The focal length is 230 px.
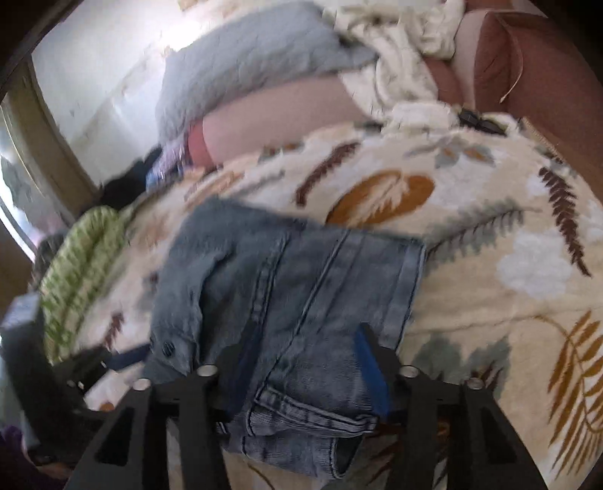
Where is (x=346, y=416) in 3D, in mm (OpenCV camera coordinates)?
(22, 81, 103)

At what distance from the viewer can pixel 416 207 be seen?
0.24 meters

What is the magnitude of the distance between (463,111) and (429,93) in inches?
3.29

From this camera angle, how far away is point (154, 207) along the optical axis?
564 mm

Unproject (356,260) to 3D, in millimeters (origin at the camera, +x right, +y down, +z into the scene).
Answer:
(37, -3, 165)

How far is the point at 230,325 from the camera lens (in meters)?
0.15

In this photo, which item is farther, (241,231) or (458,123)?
(458,123)

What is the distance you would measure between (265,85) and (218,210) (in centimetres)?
45.7

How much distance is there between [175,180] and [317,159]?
1.487 feet

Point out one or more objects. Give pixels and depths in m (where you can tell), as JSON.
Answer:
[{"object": "pants", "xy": [286, 287], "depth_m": 0.159}, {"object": "green patterned cloth", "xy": [75, 264]}]

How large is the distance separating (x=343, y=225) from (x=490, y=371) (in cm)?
21.6

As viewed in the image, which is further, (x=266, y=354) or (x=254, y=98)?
(x=254, y=98)

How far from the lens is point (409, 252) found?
0.16 m

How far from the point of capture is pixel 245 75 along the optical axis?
1.365 feet

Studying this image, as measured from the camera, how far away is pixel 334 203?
29.9 centimetres

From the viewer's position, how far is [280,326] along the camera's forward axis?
5.89 inches

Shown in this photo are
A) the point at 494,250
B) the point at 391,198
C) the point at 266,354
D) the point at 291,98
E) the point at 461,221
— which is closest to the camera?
the point at 266,354

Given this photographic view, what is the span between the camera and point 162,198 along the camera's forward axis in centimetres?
57.9
